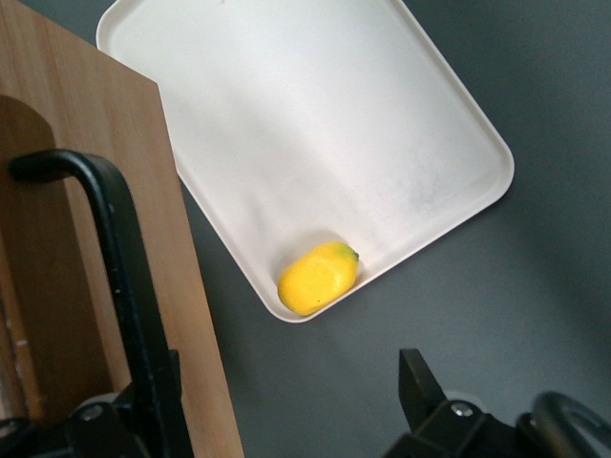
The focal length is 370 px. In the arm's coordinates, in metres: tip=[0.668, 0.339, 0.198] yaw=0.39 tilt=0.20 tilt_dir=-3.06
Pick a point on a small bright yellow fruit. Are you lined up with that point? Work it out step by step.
Small bright yellow fruit: at (321, 276)
Going straight down, the gripper lands at: (337, 277)
Error right in the image ≈ -0.014 m
Error up in the image ≈ 0.001 m
Image right, in the arm's axes = (cos(yaw), sin(yaw)) = (cos(0.39), sin(0.39)) = (0.925, 0.380)
Image up, in the arm's axes = (-sin(yaw), cos(yaw)) = (-0.380, 0.925)
Move = error right × image right + error up × image up = -0.014 × (0.925, 0.380) + 0.001 × (-0.380, 0.925) = (-0.013, -0.004) m
Goal = tip + move = (0.668, 0.339) + (-0.013, -0.004) = (0.655, 0.335) m
Distance to move = √((-0.013)² + (-0.004)²) = 0.014 m
Lined up (within 0.02 m)? 0.014 < 0.02, so yes
